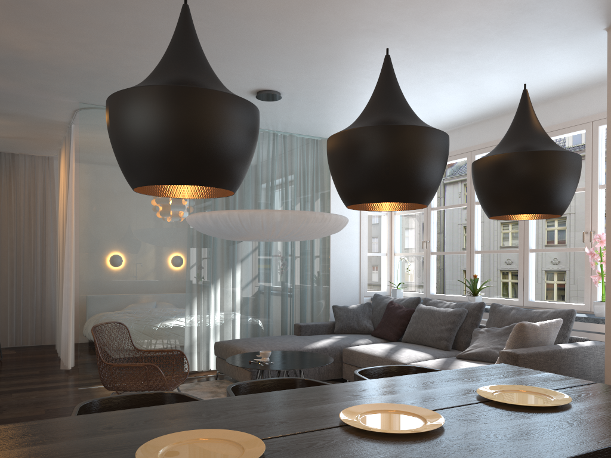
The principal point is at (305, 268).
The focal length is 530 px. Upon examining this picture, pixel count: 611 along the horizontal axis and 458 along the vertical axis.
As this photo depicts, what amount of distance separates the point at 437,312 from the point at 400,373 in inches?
94.4

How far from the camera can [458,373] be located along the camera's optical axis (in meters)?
2.64

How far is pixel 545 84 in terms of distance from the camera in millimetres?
4550

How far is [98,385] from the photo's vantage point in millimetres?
5220

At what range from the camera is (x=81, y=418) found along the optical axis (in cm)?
182

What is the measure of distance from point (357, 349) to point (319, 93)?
2.42 meters

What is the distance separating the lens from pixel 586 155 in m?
4.61

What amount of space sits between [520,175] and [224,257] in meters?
4.25

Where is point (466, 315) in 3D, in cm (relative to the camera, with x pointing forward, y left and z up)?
(497, -152, -44)

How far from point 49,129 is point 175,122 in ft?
18.8

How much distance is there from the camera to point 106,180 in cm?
525

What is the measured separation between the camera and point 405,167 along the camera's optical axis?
5.29 feet

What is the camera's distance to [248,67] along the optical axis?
4.20 m

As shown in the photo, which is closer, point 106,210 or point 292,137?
point 106,210

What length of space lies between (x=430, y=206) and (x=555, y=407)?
4.54 metres

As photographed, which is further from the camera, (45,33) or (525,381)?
(45,33)

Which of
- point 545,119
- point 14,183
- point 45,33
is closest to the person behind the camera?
point 45,33

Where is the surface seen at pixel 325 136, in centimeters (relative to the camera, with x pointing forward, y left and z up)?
(643, -24, 161)

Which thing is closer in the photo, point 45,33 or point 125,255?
point 45,33

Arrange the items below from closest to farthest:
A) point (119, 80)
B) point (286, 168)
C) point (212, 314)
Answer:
point (119, 80) < point (212, 314) < point (286, 168)

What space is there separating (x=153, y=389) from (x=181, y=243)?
1.83 m

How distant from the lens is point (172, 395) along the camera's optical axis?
224cm

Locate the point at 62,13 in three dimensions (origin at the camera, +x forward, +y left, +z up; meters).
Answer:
(3.31, 1.52, 1.60)
